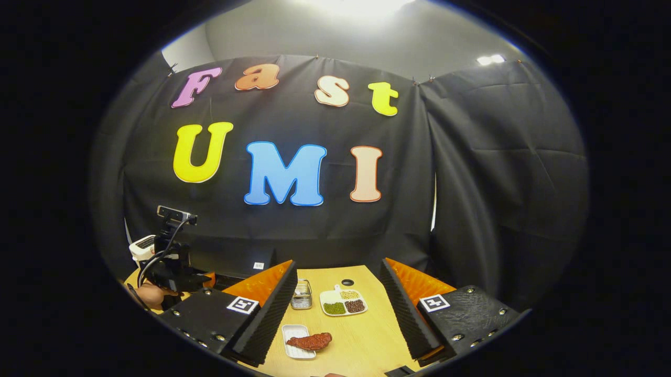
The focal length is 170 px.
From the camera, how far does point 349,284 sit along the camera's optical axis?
0.598m

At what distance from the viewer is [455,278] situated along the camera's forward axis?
553mm

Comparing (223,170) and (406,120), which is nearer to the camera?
(223,170)

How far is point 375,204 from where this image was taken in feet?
2.633

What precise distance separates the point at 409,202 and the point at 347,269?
1.596 feet

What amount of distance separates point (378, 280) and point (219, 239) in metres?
0.724

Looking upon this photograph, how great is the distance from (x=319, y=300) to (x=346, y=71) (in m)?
1.242

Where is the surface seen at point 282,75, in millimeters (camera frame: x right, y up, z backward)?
(-278, 675, -625)

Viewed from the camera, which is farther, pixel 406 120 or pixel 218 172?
pixel 406 120

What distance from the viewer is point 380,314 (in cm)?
40.2

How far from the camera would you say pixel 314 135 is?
2.302 feet

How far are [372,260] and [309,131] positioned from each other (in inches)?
31.00

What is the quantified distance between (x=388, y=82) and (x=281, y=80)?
2.073ft

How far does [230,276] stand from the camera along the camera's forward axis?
355 millimetres

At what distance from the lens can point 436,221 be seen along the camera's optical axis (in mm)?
726

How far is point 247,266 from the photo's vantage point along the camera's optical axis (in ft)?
1.419

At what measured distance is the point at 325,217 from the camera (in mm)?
741

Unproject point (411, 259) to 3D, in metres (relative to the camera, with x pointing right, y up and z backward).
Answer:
(0.407, -0.416, -0.790)

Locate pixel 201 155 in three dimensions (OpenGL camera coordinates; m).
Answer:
(-0.604, 0.185, -0.547)

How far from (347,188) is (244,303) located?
2.347 feet
